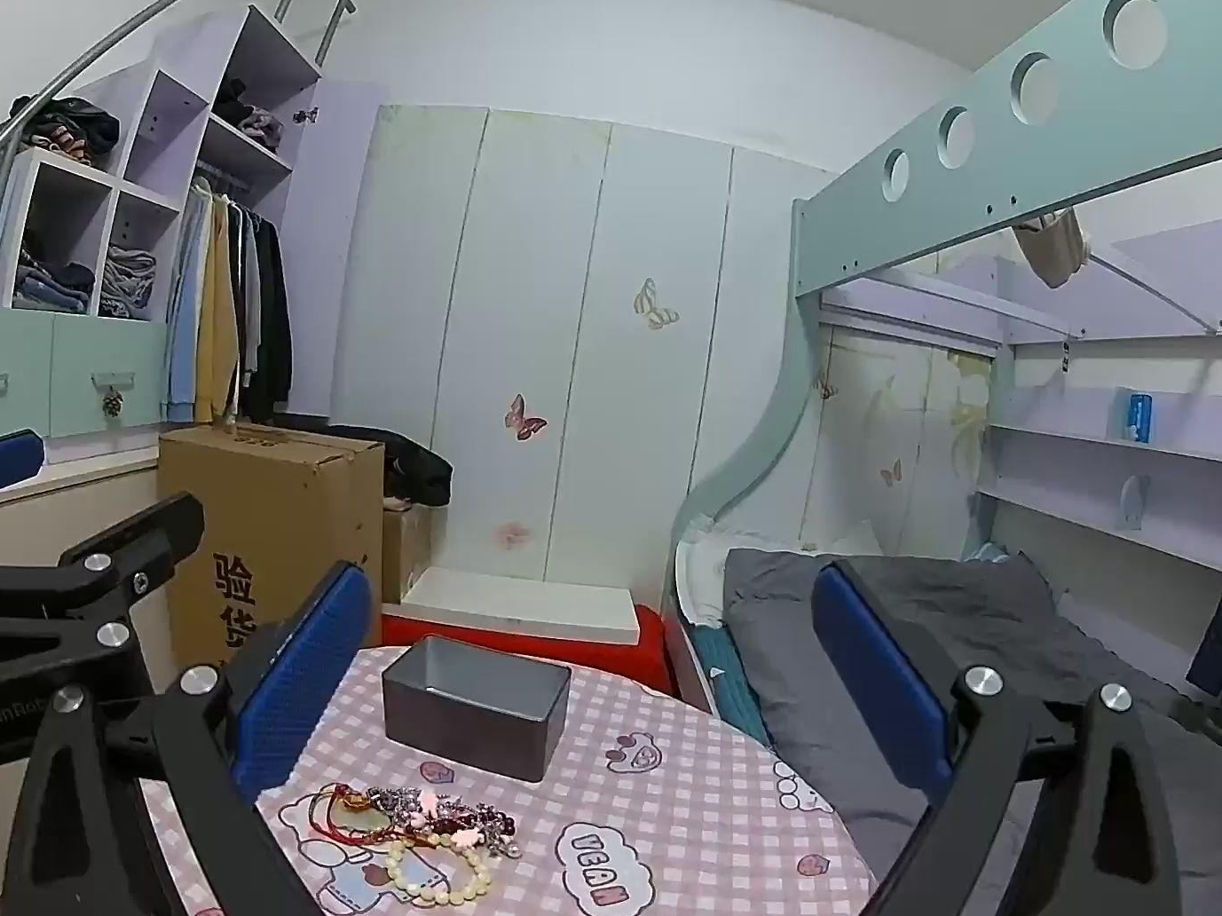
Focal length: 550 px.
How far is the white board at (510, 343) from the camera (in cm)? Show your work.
Real size: about 38.0 cm
Endpoints: (446, 333), (573, 353)
Apparent size = sqrt((573 - 446)^2 + (353 - 333)^2) = 129 px
Distance = focal length * real size / apparent size = 550 * 38.0 / 129 = 162.0 cm
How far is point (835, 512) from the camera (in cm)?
160.6
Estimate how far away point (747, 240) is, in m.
1.57
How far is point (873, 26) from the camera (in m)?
1.56
